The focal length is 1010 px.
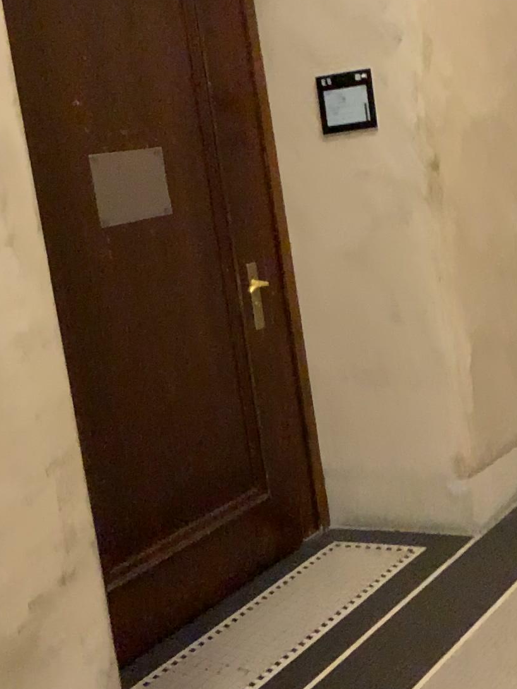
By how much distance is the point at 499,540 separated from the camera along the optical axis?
3.58 metres

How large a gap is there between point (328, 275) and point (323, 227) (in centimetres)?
18

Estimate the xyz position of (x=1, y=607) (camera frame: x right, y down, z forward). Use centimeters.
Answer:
(-51, 52, 207)

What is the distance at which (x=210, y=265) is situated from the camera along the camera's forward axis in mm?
3428

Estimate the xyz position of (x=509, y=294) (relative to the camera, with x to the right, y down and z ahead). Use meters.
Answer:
(0.99, -0.20, 3.94)

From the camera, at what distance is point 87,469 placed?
2.97 meters

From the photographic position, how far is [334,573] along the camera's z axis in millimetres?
3499

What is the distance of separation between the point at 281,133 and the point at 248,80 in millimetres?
220

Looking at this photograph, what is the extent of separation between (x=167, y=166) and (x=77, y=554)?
1442 mm

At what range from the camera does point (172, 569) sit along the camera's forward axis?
3.26 meters

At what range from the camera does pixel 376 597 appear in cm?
327

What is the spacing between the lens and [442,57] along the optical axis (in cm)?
350

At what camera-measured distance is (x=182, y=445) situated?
3.32 m

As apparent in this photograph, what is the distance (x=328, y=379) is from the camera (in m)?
3.79

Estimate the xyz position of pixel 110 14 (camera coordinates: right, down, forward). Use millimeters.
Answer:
(-448, -1001, 3040)
